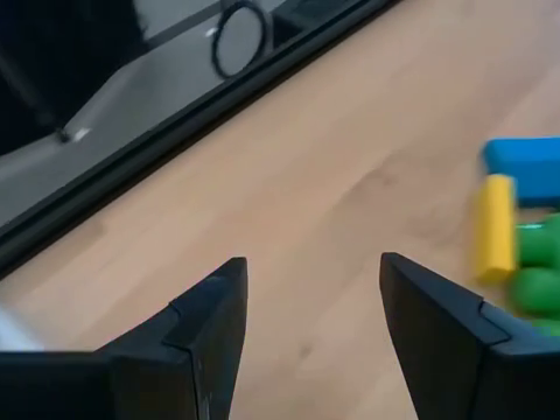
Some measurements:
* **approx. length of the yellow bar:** 0.076 m
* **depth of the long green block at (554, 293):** 0.221 m
